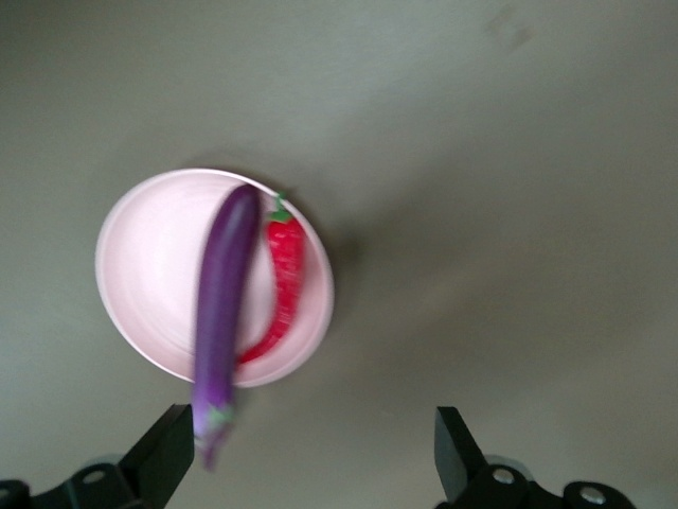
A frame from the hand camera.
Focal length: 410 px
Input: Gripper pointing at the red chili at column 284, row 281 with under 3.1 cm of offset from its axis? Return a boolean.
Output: False
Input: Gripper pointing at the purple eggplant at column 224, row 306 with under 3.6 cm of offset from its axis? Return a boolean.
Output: False
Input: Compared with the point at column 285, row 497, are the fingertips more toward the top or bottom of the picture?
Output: Top
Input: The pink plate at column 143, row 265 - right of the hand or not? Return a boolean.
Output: False
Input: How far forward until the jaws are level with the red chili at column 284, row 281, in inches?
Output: 7.2 in
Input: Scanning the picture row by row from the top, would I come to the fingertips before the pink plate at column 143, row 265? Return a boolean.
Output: False
